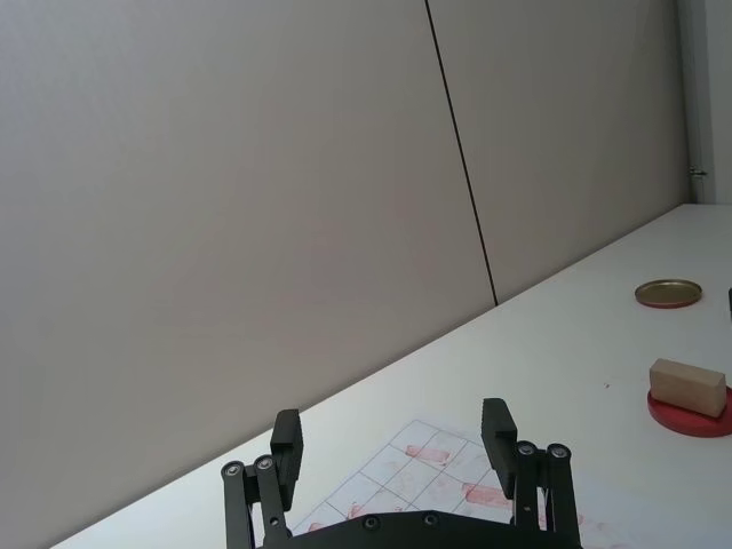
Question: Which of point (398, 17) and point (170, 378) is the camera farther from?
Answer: Point (398, 17).

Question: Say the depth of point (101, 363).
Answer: 0.387 m.

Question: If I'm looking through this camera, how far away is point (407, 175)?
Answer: 0.513 m.

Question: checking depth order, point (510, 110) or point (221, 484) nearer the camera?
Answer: Point (221, 484).

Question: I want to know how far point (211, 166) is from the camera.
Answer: 0.412 m.

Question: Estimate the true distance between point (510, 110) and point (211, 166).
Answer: 0.380 m.

